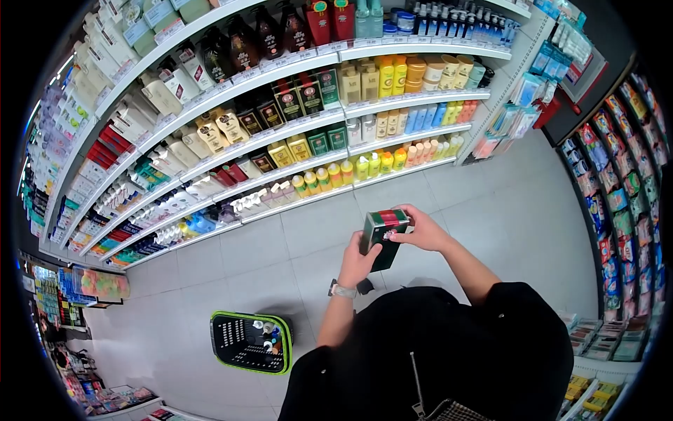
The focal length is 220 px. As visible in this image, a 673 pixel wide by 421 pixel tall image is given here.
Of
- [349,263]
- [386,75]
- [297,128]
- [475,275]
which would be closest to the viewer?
[475,275]

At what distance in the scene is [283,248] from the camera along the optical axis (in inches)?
59.62

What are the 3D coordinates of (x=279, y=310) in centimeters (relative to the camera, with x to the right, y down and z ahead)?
(-46.3, 65.9, 133.4)

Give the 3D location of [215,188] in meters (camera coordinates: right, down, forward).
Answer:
(-0.736, -0.147, 1.051)

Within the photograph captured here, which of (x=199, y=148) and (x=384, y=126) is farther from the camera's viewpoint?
(x=384, y=126)

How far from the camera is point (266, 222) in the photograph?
5.043 feet

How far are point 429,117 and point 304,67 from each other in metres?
0.778

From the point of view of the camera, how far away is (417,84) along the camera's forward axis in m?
0.822

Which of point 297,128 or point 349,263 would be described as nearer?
point 349,263

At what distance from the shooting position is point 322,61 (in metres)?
0.581

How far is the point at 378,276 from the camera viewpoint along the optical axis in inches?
53.92

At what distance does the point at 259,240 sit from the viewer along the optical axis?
4.980 feet

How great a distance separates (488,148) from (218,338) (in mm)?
2176

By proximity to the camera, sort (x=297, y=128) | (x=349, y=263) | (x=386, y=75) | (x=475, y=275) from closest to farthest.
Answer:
(x=475, y=275) < (x=349, y=263) < (x=386, y=75) < (x=297, y=128)

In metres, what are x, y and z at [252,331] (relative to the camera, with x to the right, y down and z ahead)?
(-0.645, 0.798, 1.218)

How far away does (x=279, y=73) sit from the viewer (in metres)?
0.587

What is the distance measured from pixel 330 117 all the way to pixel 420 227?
25.75 inches

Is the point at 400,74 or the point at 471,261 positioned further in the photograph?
the point at 400,74

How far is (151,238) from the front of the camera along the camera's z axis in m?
1.216

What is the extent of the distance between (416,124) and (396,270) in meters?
0.951

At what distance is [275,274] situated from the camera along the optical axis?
1.465 metres

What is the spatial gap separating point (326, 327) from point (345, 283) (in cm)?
11.9

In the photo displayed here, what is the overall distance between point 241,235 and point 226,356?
91.9 cm
